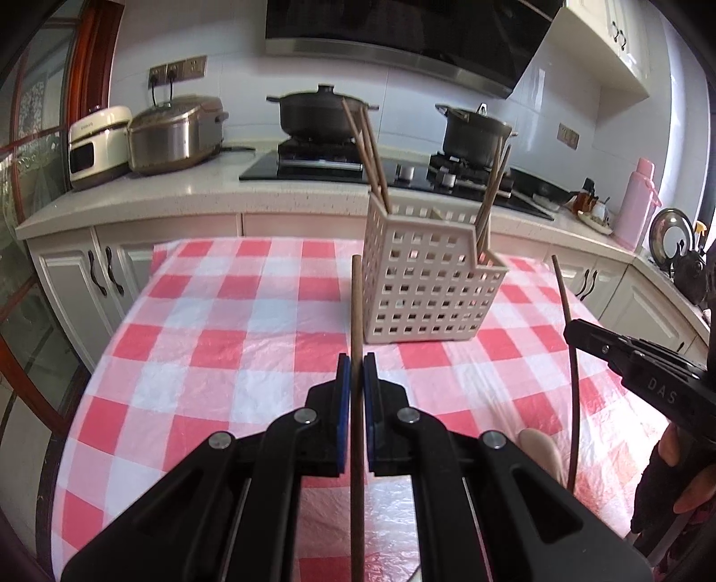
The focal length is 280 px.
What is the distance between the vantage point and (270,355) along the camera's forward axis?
0.891 feet

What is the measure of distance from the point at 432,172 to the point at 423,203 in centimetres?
56.7

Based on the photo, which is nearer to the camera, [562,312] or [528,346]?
[528,346]

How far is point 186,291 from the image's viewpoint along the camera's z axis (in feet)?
1.100

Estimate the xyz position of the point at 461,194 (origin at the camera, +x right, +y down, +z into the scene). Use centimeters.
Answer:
(24.1, -23.2, 57.8)

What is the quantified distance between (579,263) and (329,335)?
82.9 centimetres

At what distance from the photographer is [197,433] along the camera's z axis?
0.607 ft

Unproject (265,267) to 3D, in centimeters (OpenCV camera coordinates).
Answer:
(-14.0, -4.2, 40.9)

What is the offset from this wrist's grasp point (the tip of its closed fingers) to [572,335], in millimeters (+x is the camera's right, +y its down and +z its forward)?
(154, -5, 21)

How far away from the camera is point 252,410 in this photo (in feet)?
0.711

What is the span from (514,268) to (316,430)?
585mm

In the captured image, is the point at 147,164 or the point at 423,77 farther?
the point at 423,77

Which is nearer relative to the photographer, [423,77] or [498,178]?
[498,178]

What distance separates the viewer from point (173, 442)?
0.562ft

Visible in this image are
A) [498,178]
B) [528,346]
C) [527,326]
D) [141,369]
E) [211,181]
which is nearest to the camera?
[141,369]

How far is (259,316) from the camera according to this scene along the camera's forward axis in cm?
31.7

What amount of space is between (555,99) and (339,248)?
4.430 ft

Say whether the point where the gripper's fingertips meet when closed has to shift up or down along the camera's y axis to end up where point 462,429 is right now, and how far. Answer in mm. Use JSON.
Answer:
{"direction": "down", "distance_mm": 91}

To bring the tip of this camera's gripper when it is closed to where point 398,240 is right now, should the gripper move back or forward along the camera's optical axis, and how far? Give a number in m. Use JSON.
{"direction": "forward", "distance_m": 0.098}

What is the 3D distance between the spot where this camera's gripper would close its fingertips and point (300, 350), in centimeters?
16.6

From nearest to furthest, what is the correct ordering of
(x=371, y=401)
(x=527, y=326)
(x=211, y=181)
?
(x=371, y=401), (x=527, y=326), (x=211, y=181)

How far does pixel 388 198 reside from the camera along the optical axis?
0.899ft

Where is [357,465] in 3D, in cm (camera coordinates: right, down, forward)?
(0.0, 7.4, 10.3)

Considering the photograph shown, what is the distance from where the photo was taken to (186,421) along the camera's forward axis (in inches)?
7.53

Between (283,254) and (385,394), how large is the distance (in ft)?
1.286

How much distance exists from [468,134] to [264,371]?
0.766 meters

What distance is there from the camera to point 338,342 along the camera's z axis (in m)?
0.301
